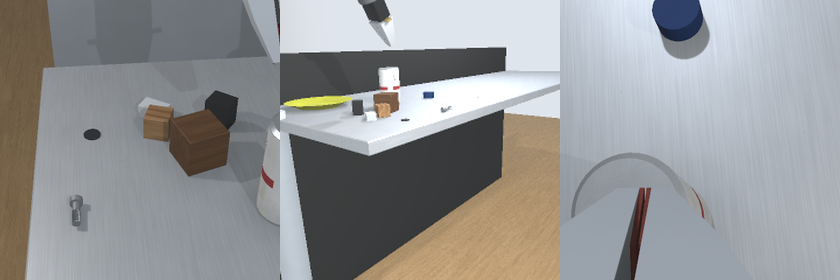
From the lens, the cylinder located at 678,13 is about 369 mm away.
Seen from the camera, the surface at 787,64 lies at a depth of 369 mm.
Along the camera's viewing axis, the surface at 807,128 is 354 mm out.
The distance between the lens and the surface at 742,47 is 378 mm.
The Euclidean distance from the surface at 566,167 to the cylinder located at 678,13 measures 161 mm.
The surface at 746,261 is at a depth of 336 mm.
